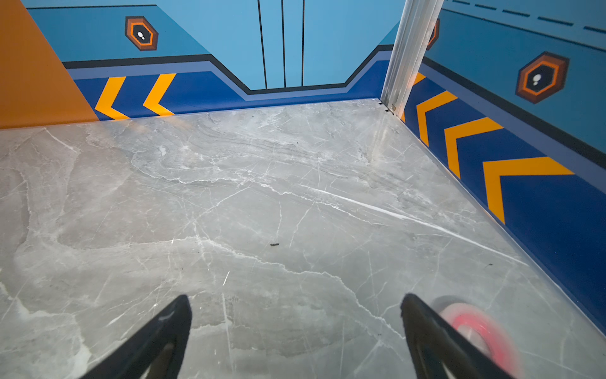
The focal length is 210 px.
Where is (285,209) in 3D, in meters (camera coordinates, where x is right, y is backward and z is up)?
(-0.015, -0.243, -0.024)

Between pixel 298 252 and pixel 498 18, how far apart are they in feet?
1.16

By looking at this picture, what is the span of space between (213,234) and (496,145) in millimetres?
366

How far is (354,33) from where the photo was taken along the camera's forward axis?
1.264 ft

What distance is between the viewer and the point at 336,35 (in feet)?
1.26

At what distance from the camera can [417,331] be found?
8.4 centimetres

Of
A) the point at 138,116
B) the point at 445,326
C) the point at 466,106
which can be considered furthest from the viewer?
the point at 138,116

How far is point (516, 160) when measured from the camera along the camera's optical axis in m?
0.26

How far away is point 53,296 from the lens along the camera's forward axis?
0.18 m

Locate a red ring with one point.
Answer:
(472, 324)

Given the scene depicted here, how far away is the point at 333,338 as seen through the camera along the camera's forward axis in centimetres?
16.1

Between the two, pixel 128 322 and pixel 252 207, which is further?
pixel 252 207

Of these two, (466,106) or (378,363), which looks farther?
(466,106)

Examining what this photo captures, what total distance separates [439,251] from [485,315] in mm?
54

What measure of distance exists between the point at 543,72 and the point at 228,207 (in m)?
0.37

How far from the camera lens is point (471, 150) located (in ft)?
1.02

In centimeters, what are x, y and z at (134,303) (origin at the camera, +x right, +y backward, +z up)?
(-13.6, -17.6, -9.1)

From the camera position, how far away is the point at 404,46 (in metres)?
0.39
